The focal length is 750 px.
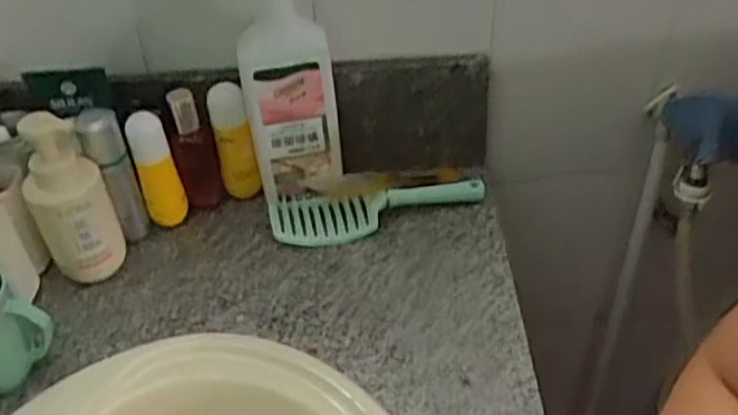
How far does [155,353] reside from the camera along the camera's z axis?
72.6 centimetres

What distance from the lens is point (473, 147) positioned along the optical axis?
3.610 feet

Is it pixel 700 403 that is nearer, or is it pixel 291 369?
pixel 700 403

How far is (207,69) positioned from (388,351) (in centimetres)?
38.0

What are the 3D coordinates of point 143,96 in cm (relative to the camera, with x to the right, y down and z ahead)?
(-24.7, -12.2, 81.9)

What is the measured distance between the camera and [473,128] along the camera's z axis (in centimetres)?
103.0

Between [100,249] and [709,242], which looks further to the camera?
[709,242]

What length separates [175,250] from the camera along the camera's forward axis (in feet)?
2.775

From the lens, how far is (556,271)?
1144 mm

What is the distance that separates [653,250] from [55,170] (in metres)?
0.800

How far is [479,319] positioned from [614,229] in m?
0.412

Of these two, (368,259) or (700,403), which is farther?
(368,259)

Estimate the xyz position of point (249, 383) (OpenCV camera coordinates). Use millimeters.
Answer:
(-115, 168, 714)

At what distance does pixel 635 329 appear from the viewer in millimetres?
1226

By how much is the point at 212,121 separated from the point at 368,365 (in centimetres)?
32.2

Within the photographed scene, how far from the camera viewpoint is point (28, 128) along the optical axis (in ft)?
2.311

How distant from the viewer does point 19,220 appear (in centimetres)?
75.7

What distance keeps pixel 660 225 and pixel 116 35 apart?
0.738 metres

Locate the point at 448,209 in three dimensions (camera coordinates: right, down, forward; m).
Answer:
(0.094, 0.002, 0.883)

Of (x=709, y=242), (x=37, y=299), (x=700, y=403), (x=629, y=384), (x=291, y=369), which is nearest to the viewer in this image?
(x=700, y=403)

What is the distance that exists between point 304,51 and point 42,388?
412mm

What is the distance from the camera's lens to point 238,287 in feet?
2.654

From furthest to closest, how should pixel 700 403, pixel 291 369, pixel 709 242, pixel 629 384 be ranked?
pixel 629 384 → pixel 709 242 → pixel 291 369 → pixel 700 403
